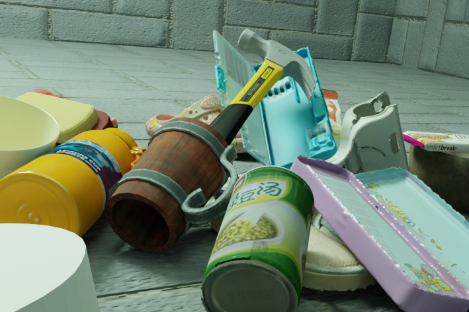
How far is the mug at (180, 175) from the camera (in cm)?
54.1
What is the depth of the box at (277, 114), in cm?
83.8
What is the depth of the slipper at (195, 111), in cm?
92.7
